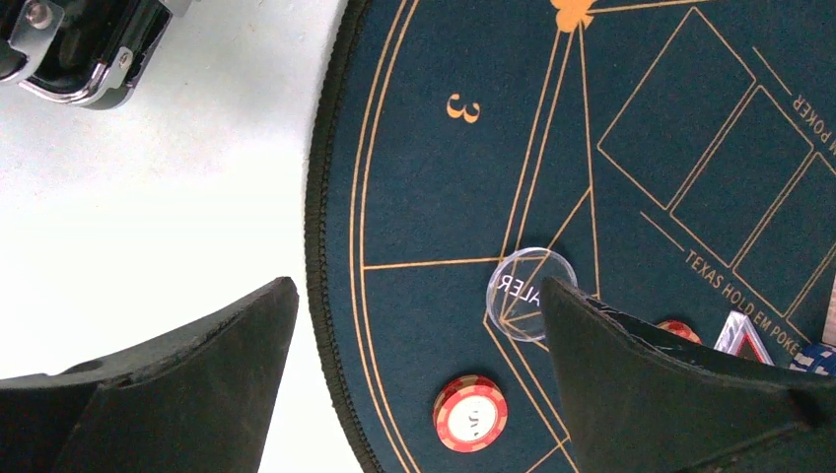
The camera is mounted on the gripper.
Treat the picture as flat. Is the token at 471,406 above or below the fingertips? below
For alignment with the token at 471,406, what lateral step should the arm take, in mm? right by 29 millimeters
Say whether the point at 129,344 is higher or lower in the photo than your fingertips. lower
